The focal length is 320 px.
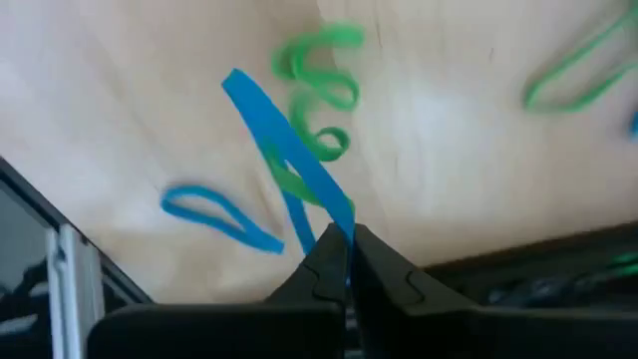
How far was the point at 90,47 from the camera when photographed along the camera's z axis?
138mm

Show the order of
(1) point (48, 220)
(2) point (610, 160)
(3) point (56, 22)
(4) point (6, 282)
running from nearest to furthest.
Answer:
(3) point (56, 22), (2) point (610, 160), (1) point (48, 220), (4) point (6, 282)

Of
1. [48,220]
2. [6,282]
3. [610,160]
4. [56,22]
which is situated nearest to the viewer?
[56,22]

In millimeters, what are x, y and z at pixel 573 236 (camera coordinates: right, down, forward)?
(154, 33, 194)

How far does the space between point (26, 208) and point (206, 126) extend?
5.08 inches

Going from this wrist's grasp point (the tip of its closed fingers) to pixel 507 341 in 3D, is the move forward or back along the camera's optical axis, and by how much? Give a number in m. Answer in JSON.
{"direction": "back", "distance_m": 0.073}

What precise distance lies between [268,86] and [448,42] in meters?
0.08

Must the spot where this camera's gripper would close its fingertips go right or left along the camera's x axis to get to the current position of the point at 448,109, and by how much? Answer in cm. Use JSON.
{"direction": "right", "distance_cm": 5.0}

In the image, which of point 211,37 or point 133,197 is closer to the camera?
point 211,37

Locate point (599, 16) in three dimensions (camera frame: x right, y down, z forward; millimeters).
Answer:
(113, -67, 130)

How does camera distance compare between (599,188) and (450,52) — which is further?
(599,188)

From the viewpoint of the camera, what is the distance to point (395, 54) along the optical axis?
0.454 feet

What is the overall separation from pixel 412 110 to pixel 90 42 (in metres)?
0.14

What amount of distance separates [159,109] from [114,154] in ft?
0.13

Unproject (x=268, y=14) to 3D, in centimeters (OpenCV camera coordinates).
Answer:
(-2.1, -6.8, 13.0)

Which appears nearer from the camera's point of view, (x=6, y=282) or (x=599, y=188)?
(x=599, y=188)

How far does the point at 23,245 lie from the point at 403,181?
24.2cm

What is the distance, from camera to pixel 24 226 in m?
0.20

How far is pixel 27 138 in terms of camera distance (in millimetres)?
162

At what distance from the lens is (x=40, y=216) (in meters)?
0.19

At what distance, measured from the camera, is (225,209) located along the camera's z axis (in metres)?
0.19

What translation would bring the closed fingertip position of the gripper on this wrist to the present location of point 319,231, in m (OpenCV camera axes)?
(-0.011, 0.012, 0.086)

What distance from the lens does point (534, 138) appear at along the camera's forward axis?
160mm

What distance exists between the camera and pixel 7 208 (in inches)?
7.42

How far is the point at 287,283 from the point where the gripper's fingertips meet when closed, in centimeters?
4.7

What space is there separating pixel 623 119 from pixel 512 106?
5.6 cm

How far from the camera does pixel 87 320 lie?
19.6cm
